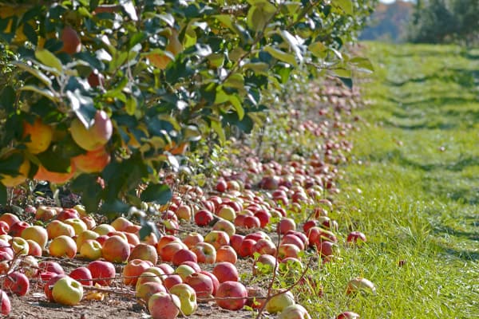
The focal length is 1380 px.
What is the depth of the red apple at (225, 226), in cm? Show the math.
Endpoints: (214, 223), (235, 231)
Actual size ≈ 13.3 cm
Size in the image = √((235 - 214)² + (231 - 223)²) = 22 px
Distance from the camera = focal length · actual size / size in the image = 1380 · 13.3 / 22 = 834.3 cm
